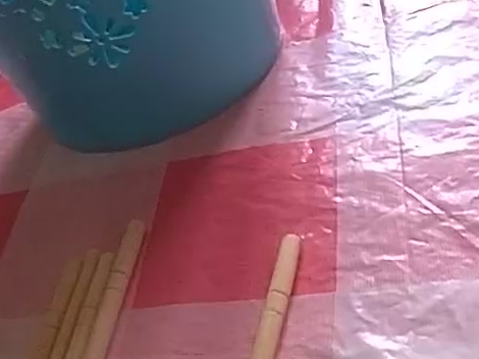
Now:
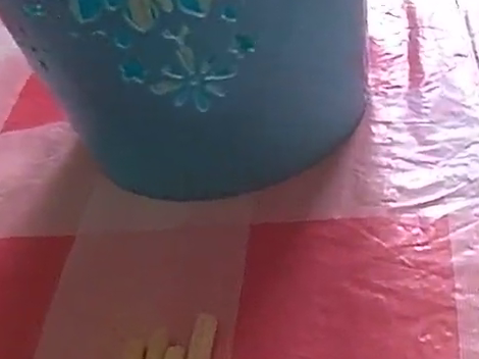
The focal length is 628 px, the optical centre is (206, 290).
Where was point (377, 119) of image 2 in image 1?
[285, 66]
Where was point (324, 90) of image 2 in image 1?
[222, 41]
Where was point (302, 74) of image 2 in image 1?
[196, 29]
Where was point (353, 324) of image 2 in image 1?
[244, 231]
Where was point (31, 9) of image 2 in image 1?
out of view
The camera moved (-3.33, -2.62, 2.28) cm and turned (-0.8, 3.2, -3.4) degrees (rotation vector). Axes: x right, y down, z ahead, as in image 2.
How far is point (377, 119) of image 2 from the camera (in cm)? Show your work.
Same point in image 1: (285, 66)
Lens distortion: too large to triangulate
Estimated depth: about 18.8 cm
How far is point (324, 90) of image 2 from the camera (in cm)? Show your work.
Same point in image 1: (222, 41)
Lens distortion: too large to triangulate
Estimated depth: about 16.5 cm
